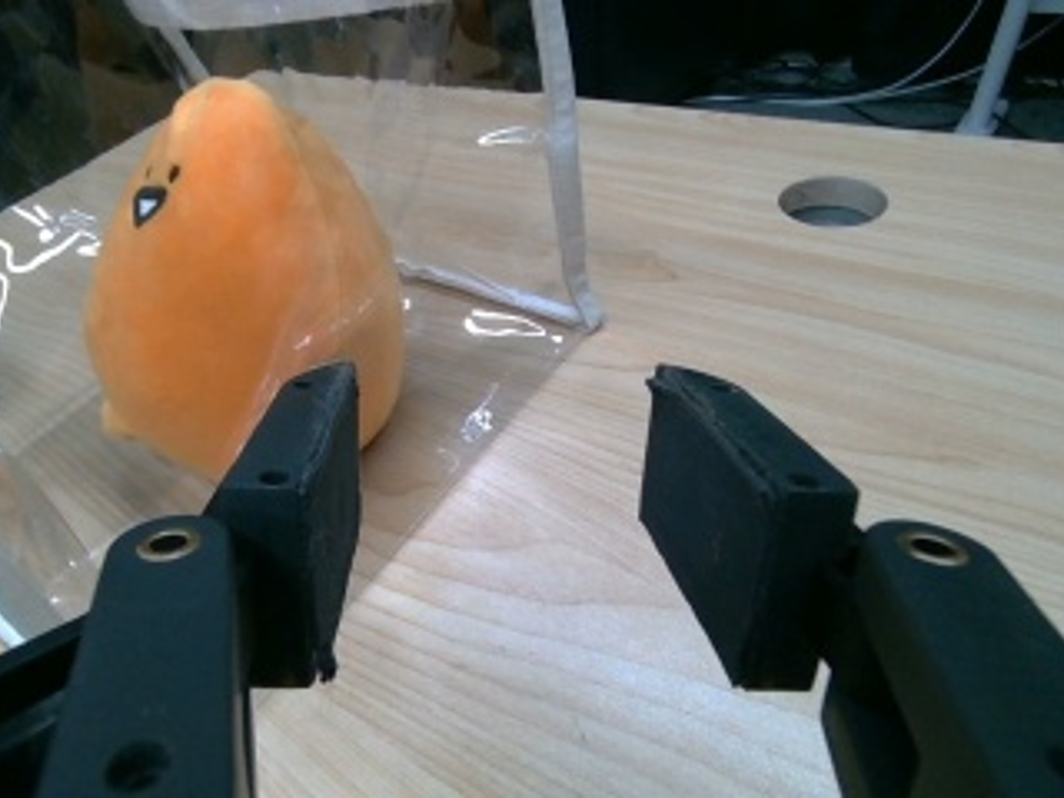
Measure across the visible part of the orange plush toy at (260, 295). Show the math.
Physical span ≈ 12.1 cm
Opposite edges: (180, 463), (331, 149)
Span in the image = √((331 − 180)² + (463 − 149)²) = 348 px
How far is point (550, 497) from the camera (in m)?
0.265
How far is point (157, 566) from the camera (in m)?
0.067
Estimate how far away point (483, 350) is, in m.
0.330
